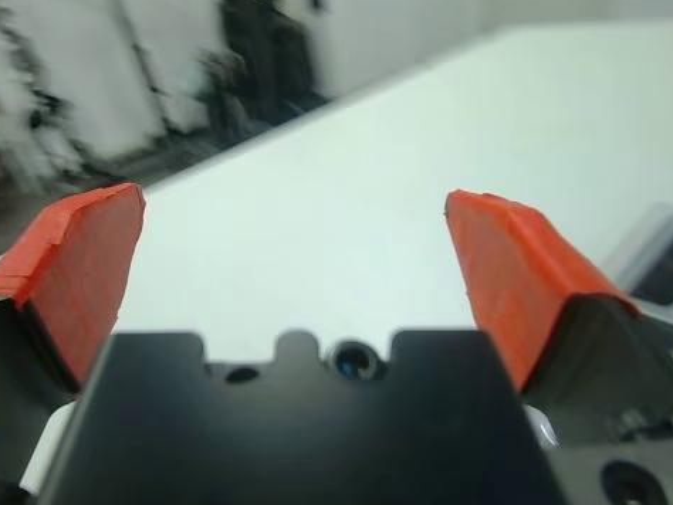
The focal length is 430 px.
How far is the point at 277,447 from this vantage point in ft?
0.15

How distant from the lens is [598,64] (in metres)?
0.70

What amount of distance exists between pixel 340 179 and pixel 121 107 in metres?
3.38

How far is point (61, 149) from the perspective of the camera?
2.94m

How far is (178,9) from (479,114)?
324.2 cm

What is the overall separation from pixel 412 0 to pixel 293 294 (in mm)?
3501

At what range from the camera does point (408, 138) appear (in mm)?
608

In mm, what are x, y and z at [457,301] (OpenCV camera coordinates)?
(84, 34, 308)

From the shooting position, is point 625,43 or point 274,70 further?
point 274,70

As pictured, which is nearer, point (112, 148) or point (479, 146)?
point (479, 146)

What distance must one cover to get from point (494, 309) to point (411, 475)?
0.215 ft

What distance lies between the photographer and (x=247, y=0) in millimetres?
1957

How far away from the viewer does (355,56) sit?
10.702 ft

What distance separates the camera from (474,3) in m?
3.38

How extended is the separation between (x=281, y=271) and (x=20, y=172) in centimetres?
391.5

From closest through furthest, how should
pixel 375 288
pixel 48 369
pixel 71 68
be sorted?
pixel 48 369 → pixel 375 288 → pixel 71 68

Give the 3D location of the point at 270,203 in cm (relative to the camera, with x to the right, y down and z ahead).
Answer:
(-8.2, -6.1, 52.3)

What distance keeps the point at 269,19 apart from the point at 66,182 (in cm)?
205.8

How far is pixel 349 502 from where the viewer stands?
43 mm

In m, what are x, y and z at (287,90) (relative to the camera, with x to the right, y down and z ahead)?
(-0.269, -0.897, 2.311)

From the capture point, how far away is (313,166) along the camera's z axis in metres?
0.59

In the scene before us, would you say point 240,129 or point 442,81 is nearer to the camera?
point 442,81

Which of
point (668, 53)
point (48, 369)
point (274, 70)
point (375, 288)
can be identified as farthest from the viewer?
point (274, 70)
